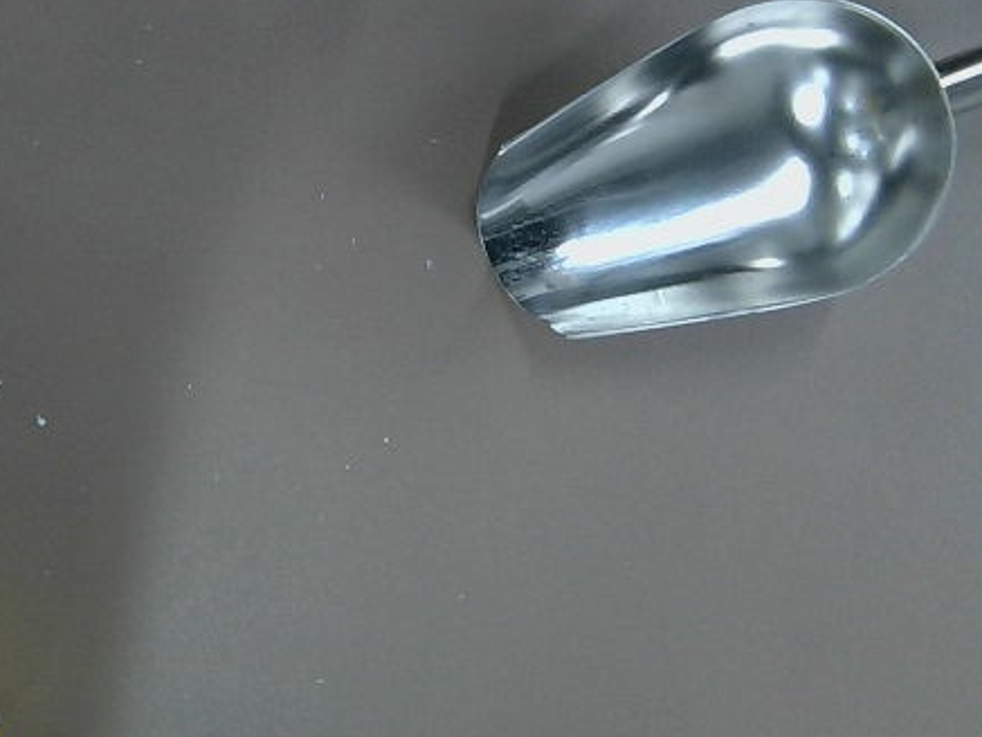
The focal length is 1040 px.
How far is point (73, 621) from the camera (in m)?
0.355
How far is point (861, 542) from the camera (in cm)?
36.8
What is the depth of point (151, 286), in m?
0.355
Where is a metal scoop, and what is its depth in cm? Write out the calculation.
Pixel: (753, 169)
Opposite edges: (748, 8), (806, 299)
Apparent span = sqrt((806 - 748)^2 + (299 - 8)^2) = 297 px
True span ≈ 9.8 cm
Distance from the camera = focal length * true span / apparent span = 1040 * 9.8 / 297 = 34.3 cm
